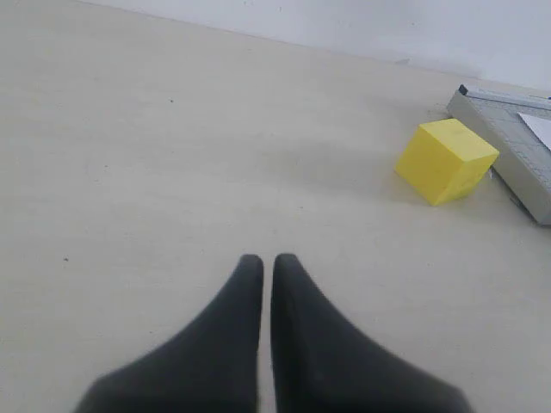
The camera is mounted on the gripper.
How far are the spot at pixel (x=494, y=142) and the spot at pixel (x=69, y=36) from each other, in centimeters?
Looks like 51.4 centimeters.
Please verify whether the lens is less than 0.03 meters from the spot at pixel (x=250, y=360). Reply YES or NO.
NO
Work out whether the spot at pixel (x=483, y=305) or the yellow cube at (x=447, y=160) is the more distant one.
The yellow cube at (x=447, y=160) is farther.
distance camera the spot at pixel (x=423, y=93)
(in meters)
Estimated at 0.625 meters.
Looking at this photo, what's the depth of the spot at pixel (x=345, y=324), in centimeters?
Looks like 7.7 centimeters.
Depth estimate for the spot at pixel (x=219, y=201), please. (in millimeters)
351 millimeters from the camera.
